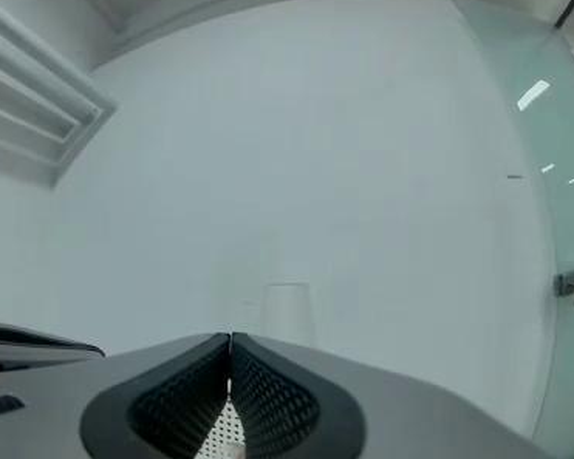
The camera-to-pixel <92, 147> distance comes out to 100.7 cm.
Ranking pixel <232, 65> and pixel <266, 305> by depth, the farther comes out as pixel <232, 65>.
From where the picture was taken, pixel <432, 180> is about 77.6 cm away.
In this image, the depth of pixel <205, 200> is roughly 86.1 cm.
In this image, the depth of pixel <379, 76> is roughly 85.7 cm.
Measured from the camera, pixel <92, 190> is 95.3 cm away.
